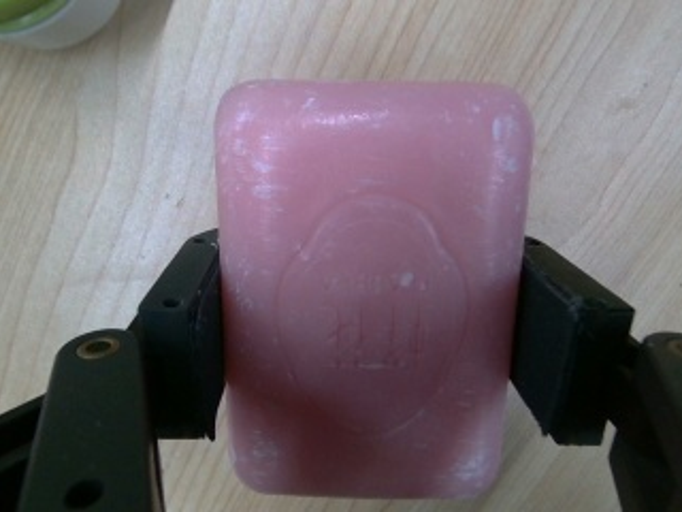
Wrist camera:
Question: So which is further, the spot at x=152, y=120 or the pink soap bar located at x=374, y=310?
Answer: The spot at x=152, y=120

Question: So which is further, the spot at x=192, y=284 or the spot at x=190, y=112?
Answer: The spot at x=190, y=112

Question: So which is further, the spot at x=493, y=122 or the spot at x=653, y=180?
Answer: The spot at x=653, y=180

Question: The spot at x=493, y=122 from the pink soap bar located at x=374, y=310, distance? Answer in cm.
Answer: 3.0 cm

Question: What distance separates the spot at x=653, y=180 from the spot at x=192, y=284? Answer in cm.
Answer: 12.8 cm

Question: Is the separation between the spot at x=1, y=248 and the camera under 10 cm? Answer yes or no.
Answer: No

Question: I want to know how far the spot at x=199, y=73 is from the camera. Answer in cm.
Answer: 11.9 cm

